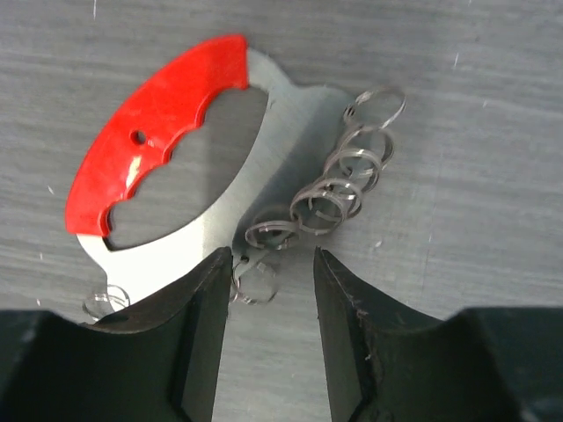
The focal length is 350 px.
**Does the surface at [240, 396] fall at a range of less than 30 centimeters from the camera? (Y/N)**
Y

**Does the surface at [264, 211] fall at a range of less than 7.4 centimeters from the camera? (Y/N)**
N

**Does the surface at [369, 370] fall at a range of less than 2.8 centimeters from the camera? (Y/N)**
N

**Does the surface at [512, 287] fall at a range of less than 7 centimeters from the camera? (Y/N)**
N

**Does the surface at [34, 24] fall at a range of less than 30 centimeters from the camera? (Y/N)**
Y

